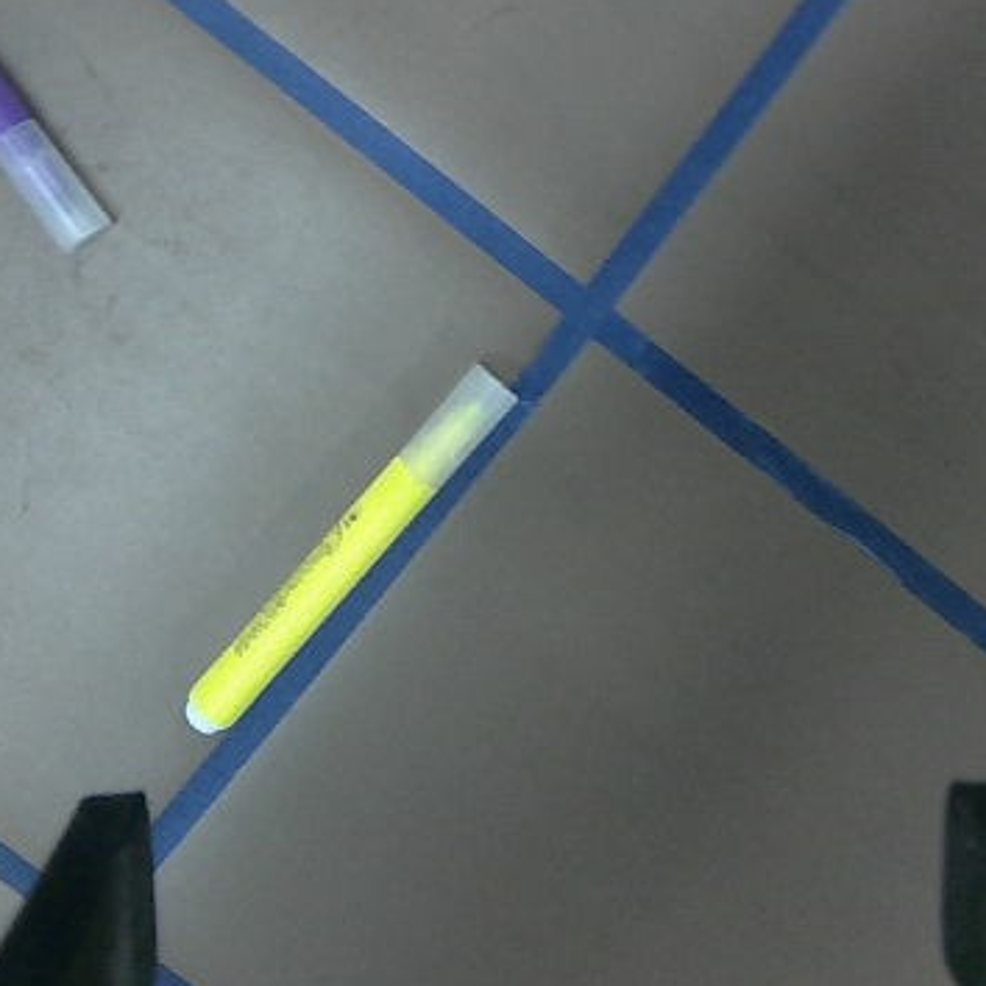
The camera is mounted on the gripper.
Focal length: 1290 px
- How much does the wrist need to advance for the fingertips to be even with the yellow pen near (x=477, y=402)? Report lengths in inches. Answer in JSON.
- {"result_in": 6.9}
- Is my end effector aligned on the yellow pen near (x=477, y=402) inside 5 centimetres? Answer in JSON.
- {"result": true}
